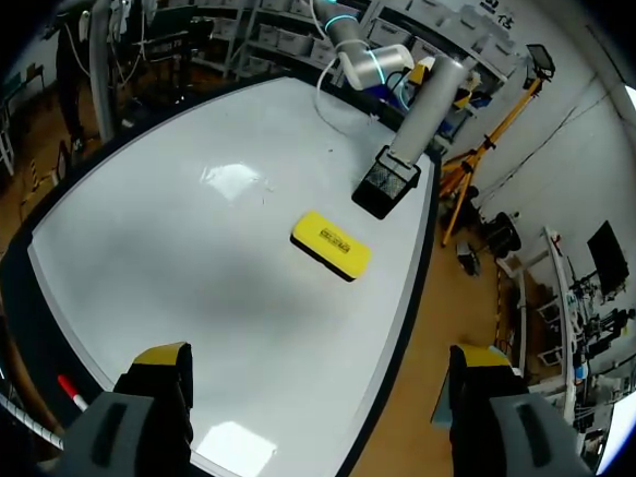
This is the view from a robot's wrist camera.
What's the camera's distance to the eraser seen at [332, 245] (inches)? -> Somewhere near 12.1 in.
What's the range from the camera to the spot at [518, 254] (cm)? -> The depth is 199.0 cm.
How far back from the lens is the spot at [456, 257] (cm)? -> I'd say 173.8 cm.
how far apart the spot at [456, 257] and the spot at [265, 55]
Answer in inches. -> My estimate is 108.6 in.
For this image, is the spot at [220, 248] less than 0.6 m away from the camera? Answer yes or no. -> Yes
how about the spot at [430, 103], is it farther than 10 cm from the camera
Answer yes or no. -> Yes
